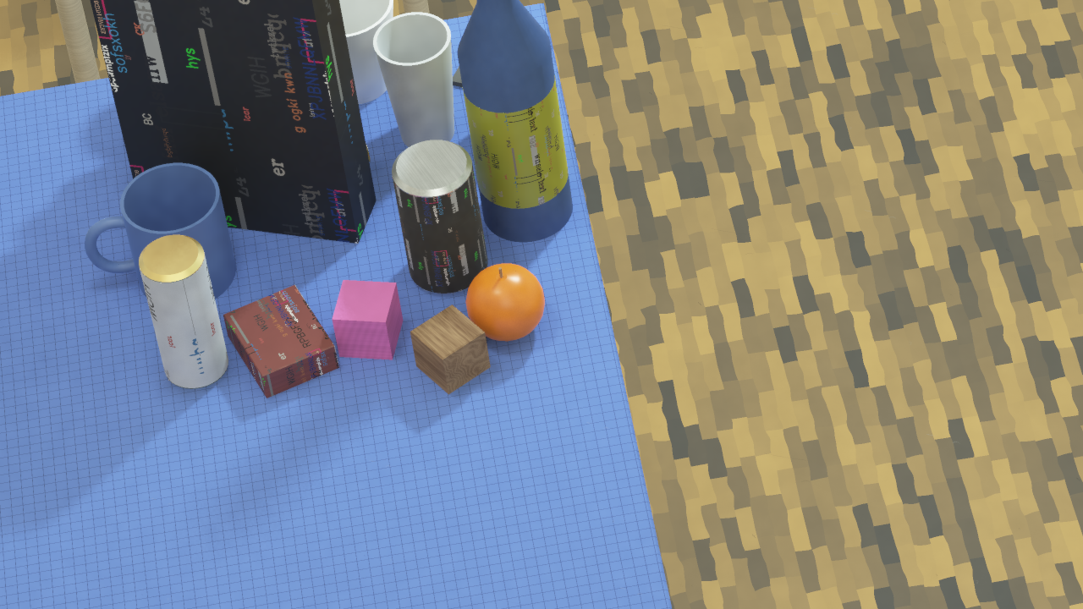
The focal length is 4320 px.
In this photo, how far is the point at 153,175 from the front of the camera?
3.596 m

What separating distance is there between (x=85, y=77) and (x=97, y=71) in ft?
0.057

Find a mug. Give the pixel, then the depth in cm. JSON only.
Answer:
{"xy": [170, 213], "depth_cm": 363.2}

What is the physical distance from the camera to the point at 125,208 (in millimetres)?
3576

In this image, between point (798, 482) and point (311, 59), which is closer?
point (311, 59)

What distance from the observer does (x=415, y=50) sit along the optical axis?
3.685m

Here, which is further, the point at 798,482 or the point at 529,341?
the point at 798,482

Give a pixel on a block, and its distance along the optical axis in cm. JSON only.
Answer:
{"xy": [450, 349], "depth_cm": 347.8}

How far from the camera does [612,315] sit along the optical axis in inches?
185.16

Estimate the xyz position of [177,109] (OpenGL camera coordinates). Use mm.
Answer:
(-301, 161, -3572)

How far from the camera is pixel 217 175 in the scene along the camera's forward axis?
11.871 ft

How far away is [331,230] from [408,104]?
128 mm

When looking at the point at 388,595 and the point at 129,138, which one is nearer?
the point at 388,595

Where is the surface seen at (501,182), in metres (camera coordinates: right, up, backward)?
(-0.033, 0.101, -3.568)

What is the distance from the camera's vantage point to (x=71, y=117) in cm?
377.9

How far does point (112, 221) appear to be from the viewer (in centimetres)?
357.1

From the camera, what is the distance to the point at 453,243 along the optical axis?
353.6 centimetres

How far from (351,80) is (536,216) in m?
0.192

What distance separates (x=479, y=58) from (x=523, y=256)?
0.667 ft
